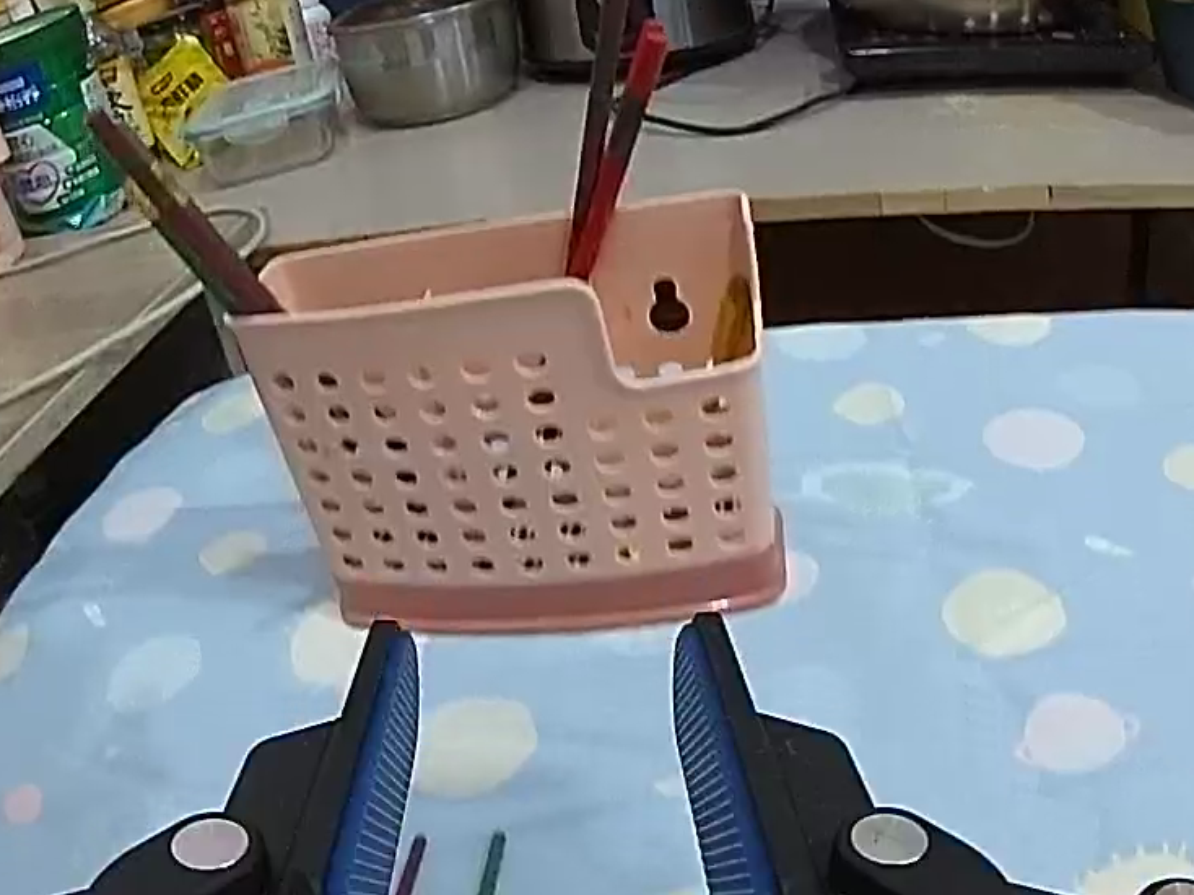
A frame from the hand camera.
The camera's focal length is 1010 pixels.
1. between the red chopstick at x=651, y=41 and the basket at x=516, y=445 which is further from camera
The basket.
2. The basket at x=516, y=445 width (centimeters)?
17.8cm.
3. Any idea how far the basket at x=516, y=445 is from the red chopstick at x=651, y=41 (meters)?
0.144m.
